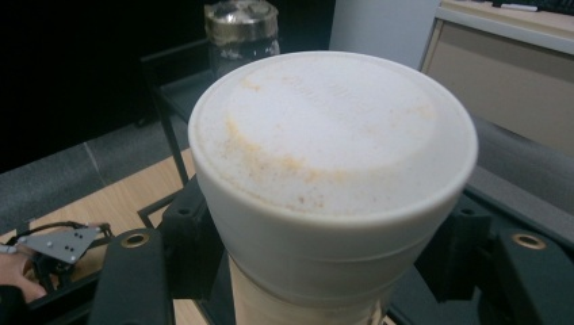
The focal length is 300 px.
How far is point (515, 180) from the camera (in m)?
1.413
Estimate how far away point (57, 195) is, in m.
1.413
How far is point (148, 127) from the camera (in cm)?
180.7
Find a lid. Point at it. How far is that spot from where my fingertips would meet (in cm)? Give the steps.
Where the fingertips would meet: pixel (309, 179), depth: about 11.2 cm
Lid: pixel (240, 20), depth: about 19.8 cm
Forward = object depth - fingertip depth = 19.8 - 11.2 = 8.6 cm
Right of the fingertips: about -4.0 cm
Down from the fingertips: about -10.2 cm
Total distance = sqrt(forward^2 + right^2 + down^2) = sqrt(8.6^2 + (-4.0)^2 + (-10.2)^2) = 13.9 cm
